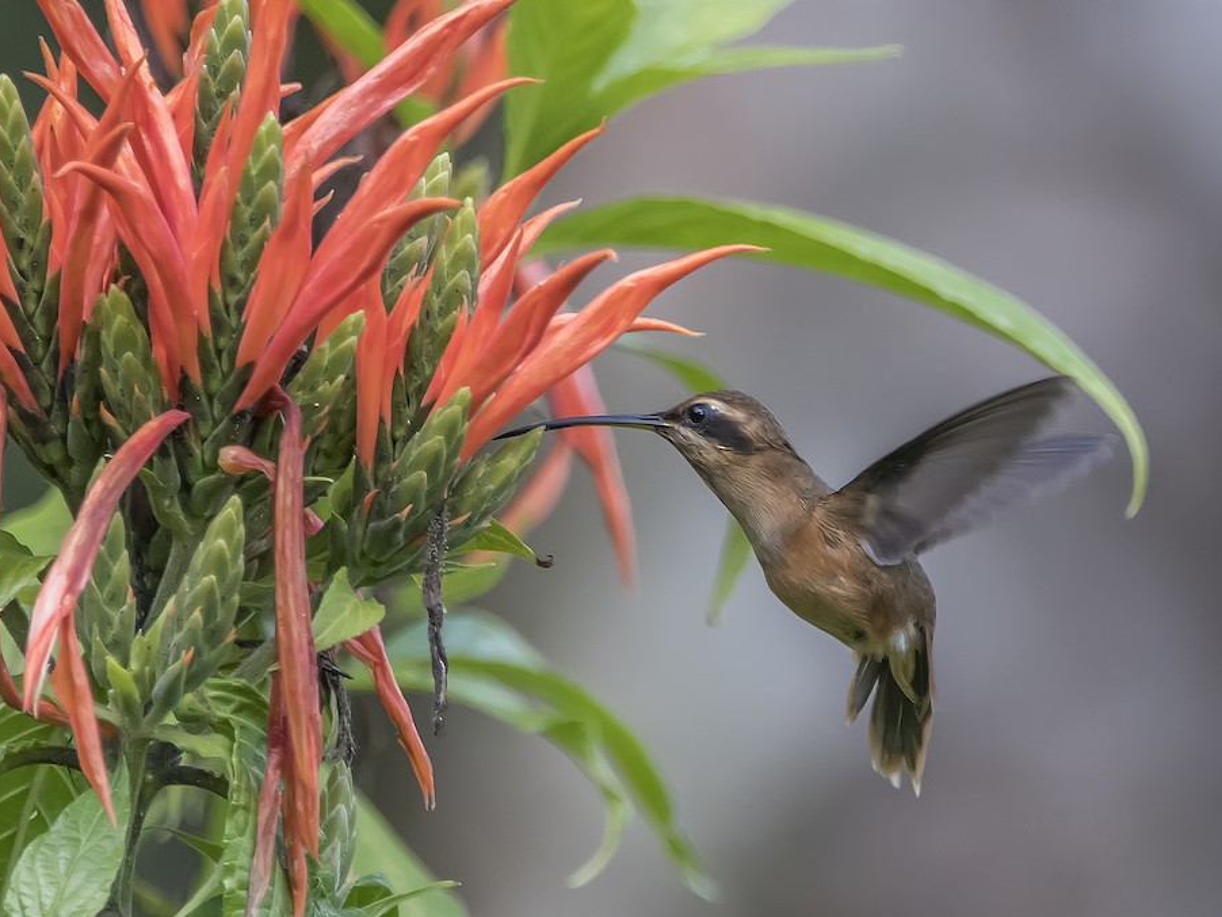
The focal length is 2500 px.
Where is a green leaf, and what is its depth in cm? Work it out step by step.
Position in the image: (859, 266)
Edges: (566, 217), (1142, 431)
Span in pixels = √((1142 − 566)² + (431 − 217)²) = 614 px
True span ≈ 9.4 cm
Distance = focal length × true span ÷ span in pixels = 2500 × 9.4 ÷ 614 = 38.3 cm
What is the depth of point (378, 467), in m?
0.294
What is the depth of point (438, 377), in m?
0.296
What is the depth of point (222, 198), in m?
0.285
